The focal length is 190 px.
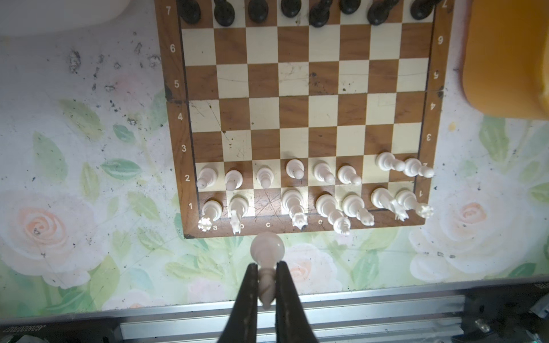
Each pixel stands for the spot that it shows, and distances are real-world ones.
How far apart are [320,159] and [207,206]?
10.9cm

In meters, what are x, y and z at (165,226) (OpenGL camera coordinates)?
(-0.106, -0.060, -0.201)

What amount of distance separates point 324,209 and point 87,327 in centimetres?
28.9

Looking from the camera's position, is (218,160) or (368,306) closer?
(218,160)

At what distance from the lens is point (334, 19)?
15.5 cm

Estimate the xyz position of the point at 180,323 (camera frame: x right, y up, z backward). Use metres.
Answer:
(-0.102, -0.173, -0.225)

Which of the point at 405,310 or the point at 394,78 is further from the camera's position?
the point at 405,310

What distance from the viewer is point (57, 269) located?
208 mm

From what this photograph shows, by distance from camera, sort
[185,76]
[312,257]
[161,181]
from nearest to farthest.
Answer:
[185,76] → [161,181] → [312,257]

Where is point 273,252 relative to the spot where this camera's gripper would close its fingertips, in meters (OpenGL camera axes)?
(0.004, 0.008, -0.007)

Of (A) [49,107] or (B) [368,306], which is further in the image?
(B) [368,306]

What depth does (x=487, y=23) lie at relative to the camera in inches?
5.92

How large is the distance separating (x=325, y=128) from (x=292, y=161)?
0.131ft

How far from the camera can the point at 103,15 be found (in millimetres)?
159

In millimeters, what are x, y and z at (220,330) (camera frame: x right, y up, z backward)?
(-56, -183, -228)

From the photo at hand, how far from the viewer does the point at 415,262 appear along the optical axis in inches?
8.62

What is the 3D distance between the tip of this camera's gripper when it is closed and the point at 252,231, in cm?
9.6

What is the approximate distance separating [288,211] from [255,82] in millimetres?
109

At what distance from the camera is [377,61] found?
162mm

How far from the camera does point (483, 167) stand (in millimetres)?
199

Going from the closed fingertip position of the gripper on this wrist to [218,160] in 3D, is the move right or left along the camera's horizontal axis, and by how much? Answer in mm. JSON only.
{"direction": "left", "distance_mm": 44}

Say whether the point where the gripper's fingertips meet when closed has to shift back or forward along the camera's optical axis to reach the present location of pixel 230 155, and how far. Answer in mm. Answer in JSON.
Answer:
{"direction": "forward", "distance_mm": 79}

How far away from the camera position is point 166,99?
16.3 centimetres

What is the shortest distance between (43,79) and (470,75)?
37.6 centimetres

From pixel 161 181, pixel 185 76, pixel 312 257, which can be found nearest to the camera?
pixel 185 76

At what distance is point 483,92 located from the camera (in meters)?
0.162

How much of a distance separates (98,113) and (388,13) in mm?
260
